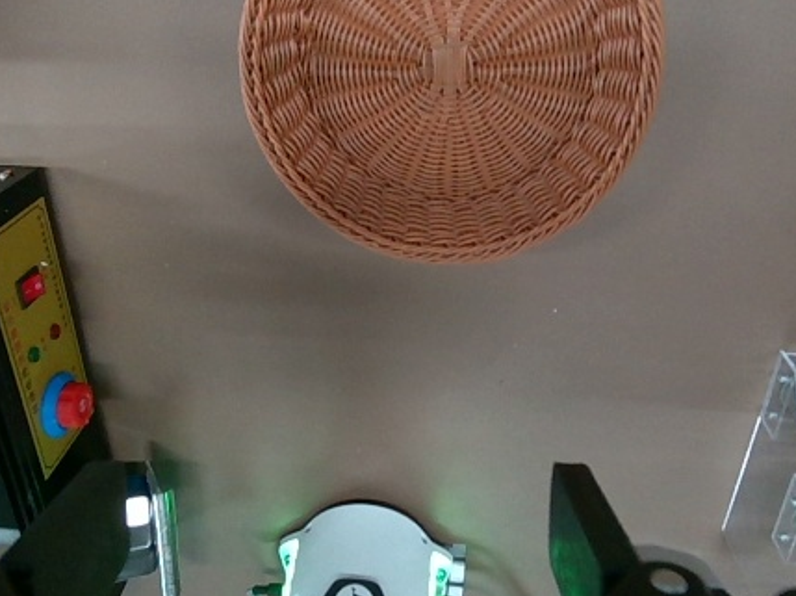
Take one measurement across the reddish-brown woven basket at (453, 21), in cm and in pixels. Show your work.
Actual span ≈ 28.7 cm
Edges: (240, 48), (661, 48)
Apparent span = 661 - 240 = 421 px
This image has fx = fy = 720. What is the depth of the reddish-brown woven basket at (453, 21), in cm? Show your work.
Distance from the camera = focal length × actual span / apparent span = 720 × 28.7 / 421 = 49.1 cm
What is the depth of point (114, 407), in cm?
72.7
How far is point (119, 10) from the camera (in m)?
0.552
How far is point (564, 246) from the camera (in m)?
0.610
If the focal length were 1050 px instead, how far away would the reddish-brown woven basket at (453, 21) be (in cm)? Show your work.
Distance from the camera = focal length × actual span / apparent span = 1050 × 28.7 / 421 = 71.6 cm
